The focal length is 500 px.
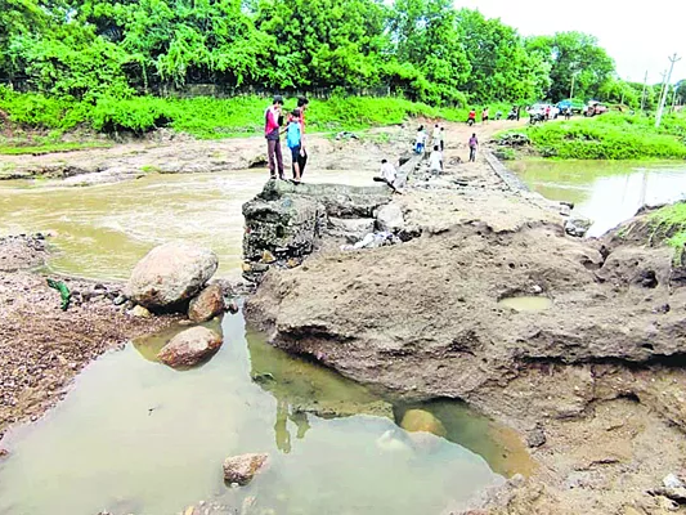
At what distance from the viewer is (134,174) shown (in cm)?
2031

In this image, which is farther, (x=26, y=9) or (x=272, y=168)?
(x=26, y=9)

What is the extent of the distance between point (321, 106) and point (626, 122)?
762 inches

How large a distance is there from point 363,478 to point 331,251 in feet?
12.7

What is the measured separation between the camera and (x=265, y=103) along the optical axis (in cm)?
3247

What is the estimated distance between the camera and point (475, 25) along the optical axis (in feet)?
153

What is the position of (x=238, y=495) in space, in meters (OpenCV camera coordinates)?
(-0.79, 1.81, 3.83)

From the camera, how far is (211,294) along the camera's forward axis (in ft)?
22.7

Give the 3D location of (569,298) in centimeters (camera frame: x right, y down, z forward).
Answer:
(247, 44, 552)

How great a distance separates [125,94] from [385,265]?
92.9ft

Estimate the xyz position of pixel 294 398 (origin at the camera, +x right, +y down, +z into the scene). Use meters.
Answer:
(-0.49, 1.43, 5.09)

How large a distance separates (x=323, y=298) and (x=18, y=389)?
3281 mm

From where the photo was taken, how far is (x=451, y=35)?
42.2m

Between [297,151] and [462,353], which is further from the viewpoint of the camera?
[297,151]

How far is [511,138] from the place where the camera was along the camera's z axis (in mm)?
27669

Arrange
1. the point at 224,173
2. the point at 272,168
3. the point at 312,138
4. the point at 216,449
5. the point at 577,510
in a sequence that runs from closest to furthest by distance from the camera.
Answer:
the point at 577,510, the point at 216,449, the point at 272,168, the point at 224,173, the point at 312,138

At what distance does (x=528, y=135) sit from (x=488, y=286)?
2484 cm

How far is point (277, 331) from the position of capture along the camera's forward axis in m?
5.93

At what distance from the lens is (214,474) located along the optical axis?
406 centimetres

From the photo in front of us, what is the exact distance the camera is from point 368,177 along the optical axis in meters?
21.2

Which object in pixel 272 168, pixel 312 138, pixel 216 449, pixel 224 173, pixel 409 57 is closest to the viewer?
pixel 216 449

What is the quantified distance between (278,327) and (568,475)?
128 inches
